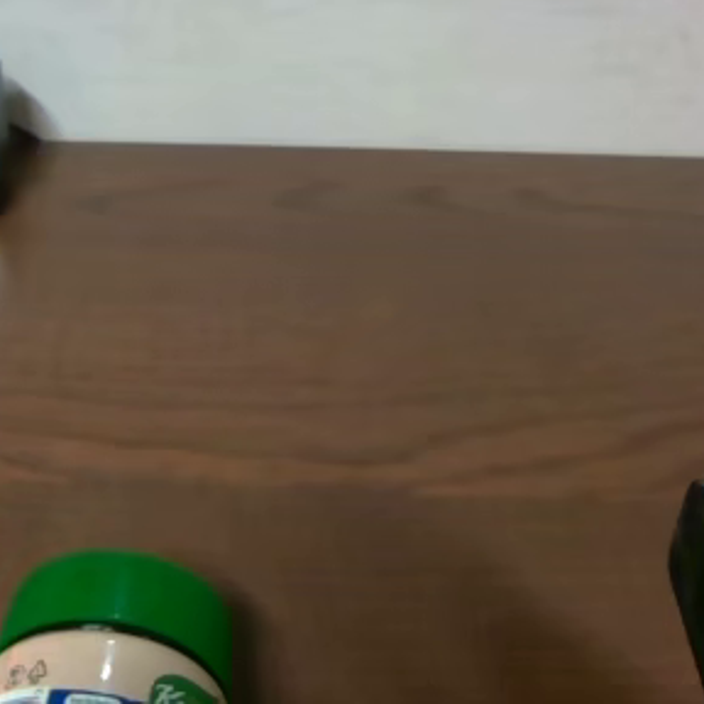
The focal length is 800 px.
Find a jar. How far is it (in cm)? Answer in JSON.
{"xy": [116, 639], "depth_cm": 19.4}
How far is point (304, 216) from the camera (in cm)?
52.5
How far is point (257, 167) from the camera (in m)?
0.589
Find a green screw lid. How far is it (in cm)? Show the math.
Pixel: (121, 590)
Opposite edges: (15, 596), (228, 630)
Size in pixels = sqrt((228 - 15)^2 + (630 - 596)^2) = 216 px
Actual size ≈ 5.8 cm
Distance = focal length * actual size / size in pixels = 800 * 5.8 / 216 = 21.5 cm
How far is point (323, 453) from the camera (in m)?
0.340
